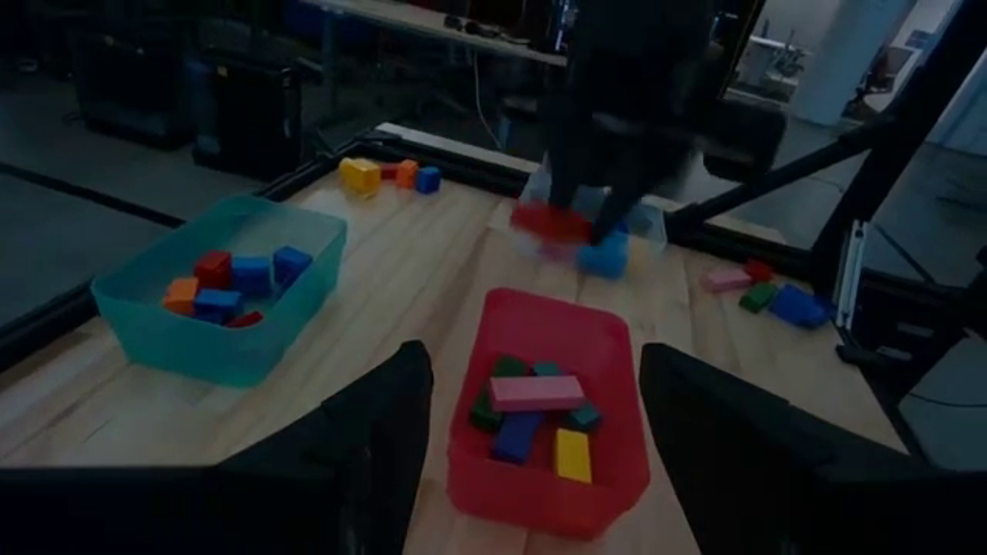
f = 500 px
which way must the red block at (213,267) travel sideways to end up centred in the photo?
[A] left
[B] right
[B] right
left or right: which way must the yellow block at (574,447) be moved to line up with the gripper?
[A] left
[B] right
[A] left
